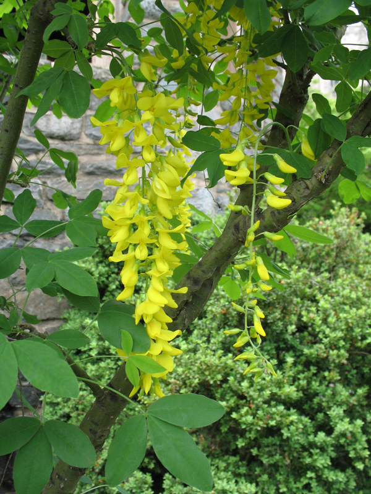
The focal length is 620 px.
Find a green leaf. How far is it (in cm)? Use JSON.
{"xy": [187, 410], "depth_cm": 47.1}
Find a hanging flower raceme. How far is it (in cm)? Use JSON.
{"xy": [148, 208], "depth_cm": 53.0}
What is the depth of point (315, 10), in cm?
41.4
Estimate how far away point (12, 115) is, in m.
0.588
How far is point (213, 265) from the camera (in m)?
0.585
